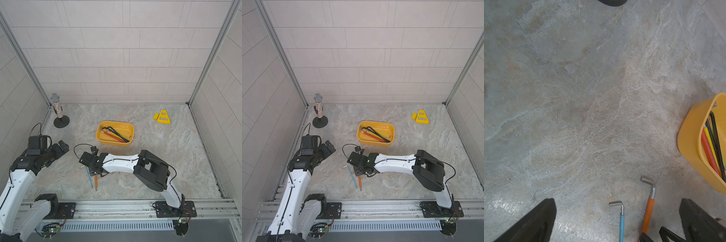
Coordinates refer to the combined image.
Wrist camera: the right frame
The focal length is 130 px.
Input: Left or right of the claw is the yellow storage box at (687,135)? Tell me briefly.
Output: Easy: right.
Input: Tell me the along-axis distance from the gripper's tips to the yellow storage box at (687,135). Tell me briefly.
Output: That'd be 7.1 inches.
